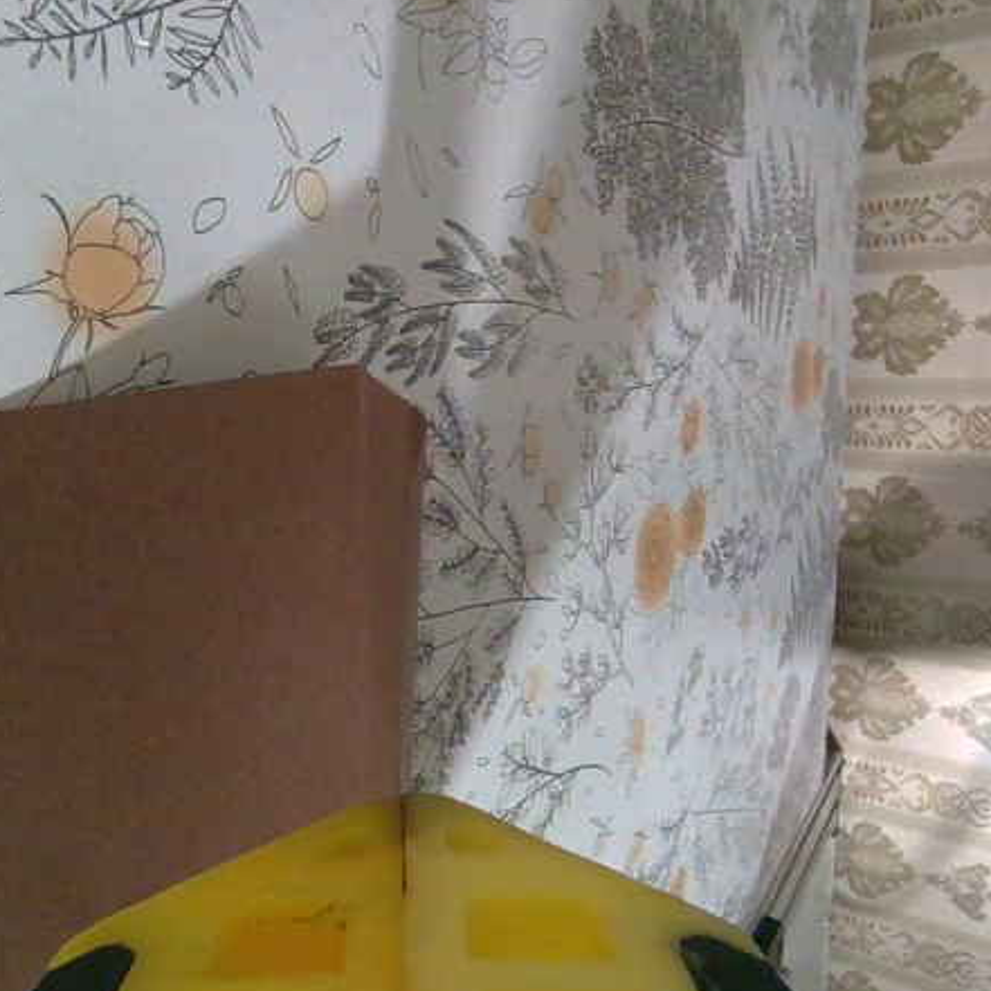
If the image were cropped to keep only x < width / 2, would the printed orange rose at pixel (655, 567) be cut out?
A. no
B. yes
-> B.
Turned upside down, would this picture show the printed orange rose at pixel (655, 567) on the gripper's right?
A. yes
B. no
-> B.
